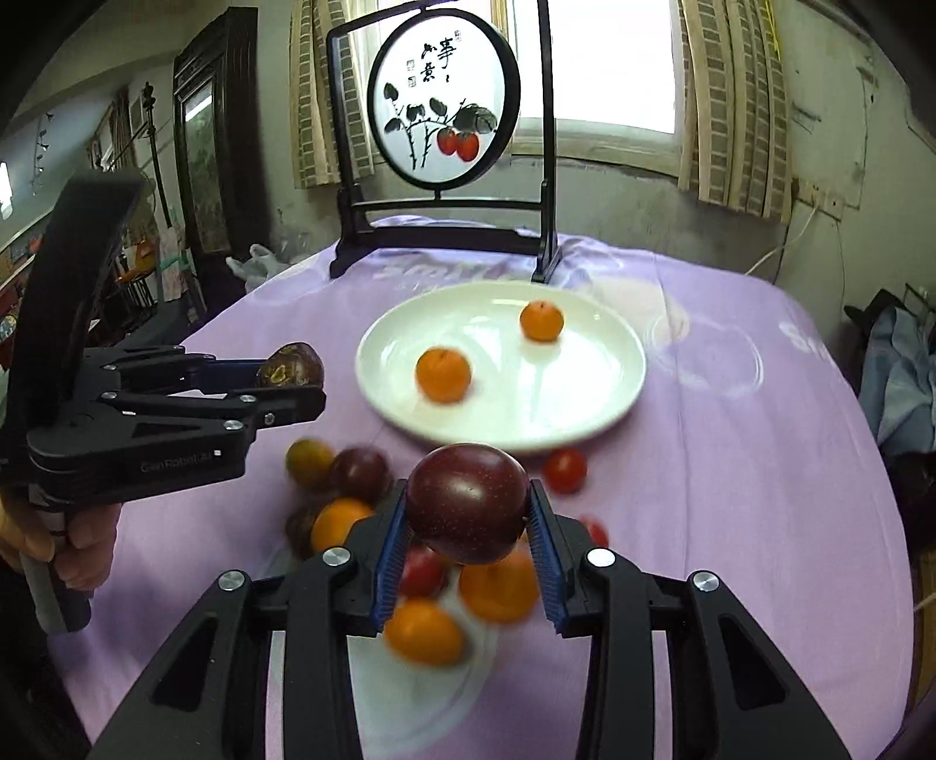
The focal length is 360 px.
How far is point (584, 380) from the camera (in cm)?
31.0
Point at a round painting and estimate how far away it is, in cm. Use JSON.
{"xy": [443, 88], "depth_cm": 35.7}
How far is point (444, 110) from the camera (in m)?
0.381
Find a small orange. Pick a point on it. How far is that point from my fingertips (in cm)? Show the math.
Where the fingertips would meet: pixel (472, 497), depth ≈ 12.9 cm
Small orange: pixel (443, 370), depth ≈ 27.9 cm
Forward = object depth - fingertip depth = 27.9 - 12.9 = 15.0 cm
Right of the fingertips ≈ -2.1 cm
Down from the fingertips ≈ -5.8 cm
Straight-line distance = √(forward² + right² + down²) = √(15.0² + (-2.1)² + (-5.8)²) = 16.2 cm
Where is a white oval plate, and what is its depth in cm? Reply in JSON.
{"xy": [534, 397], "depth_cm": 29.9}
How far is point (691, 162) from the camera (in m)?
0.644
